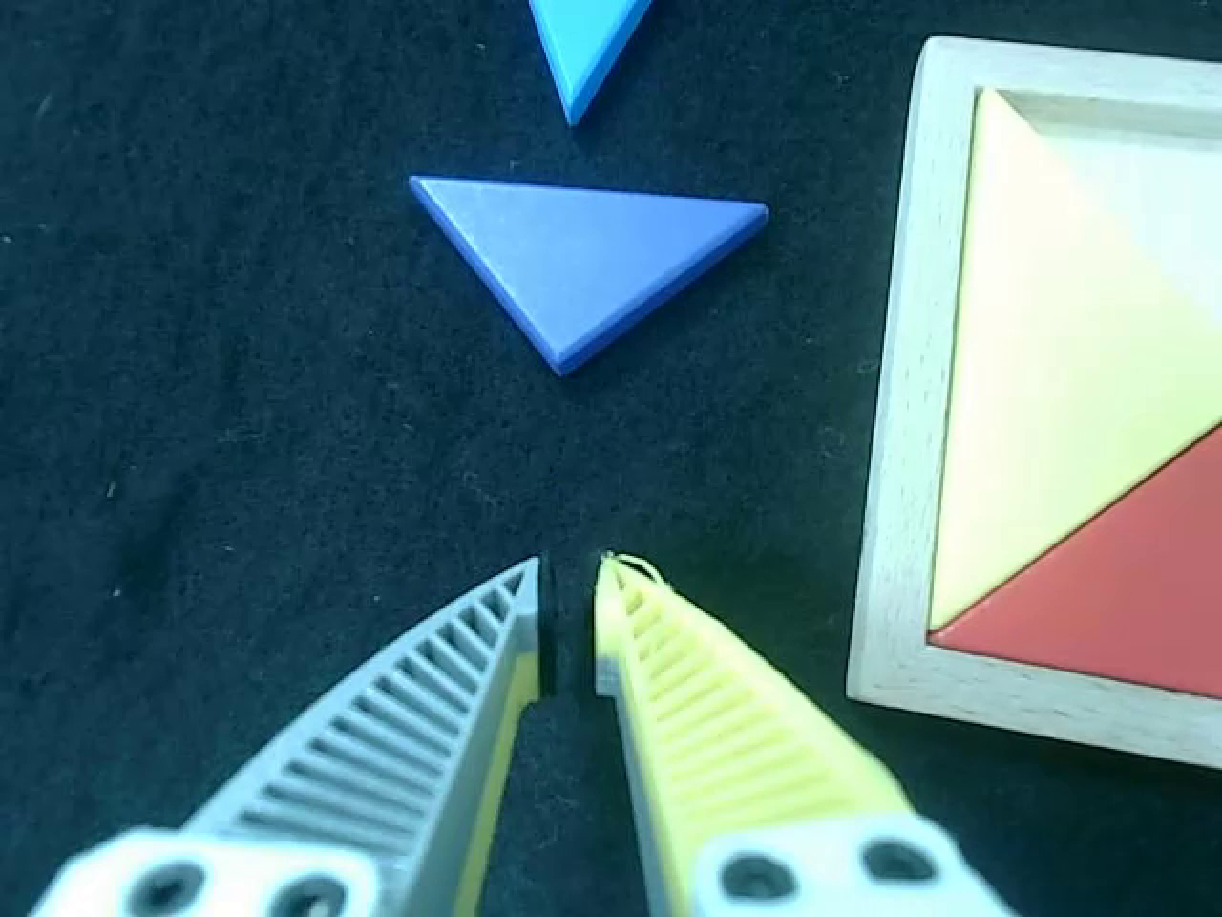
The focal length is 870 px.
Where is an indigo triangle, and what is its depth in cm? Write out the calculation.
Position in the image: (583, 258)
Endpoints: (575, 369), (589, 190)
Size in the image = sqrt((589 - 575)^2 + (369 - 190)^2) = 180 px
Actual size ≈ 3.2 cm
Depth = focal length * actual size / size in the image = 870 * 3.2 / 180 = 15.5 cm
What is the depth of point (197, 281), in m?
0.17
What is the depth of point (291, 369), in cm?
16.1
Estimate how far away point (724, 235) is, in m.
0.15
